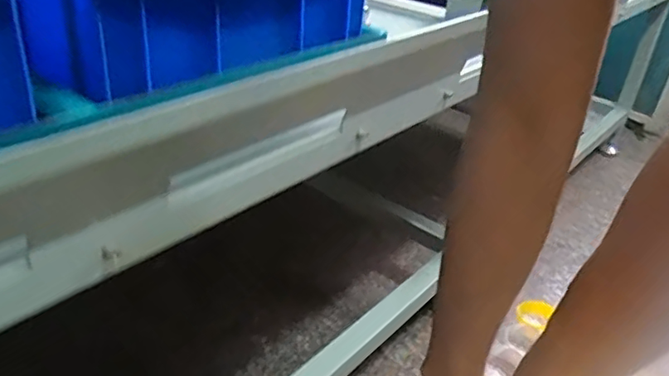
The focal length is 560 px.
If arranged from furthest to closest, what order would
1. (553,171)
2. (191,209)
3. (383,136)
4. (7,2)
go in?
1. (383,136)
2. (191,209)
3. (553,171)
4. (7,2)

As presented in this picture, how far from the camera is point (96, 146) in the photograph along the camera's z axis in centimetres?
32.3

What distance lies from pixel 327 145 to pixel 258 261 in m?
0.752

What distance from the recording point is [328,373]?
2.569 feet

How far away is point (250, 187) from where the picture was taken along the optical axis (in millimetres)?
473

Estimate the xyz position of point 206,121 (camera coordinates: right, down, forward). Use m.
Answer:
(-0.088, -0.046, 0.383)

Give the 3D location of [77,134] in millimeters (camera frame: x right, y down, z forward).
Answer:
(-143, -30, 312)

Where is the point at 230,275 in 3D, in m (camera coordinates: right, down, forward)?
(-0.222, 0.187, 1.199)

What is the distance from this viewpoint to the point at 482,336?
411 millimetres

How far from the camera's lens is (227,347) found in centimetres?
117.1

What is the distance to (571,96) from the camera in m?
0.341

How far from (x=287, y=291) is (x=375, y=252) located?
0.798 feet

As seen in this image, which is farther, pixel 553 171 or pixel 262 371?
pixel 262 371

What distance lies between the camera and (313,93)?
1.517 ft

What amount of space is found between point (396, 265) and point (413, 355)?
266mm

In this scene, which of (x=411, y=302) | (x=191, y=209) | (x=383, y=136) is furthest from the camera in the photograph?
(x=411, y=302)

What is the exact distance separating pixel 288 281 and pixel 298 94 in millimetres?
883

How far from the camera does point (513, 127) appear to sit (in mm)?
363

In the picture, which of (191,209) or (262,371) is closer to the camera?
(191,209)

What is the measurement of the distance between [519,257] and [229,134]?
0.230 metres

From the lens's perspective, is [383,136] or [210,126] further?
[383,136]

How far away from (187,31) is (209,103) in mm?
54

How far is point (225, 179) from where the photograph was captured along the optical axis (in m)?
0.450
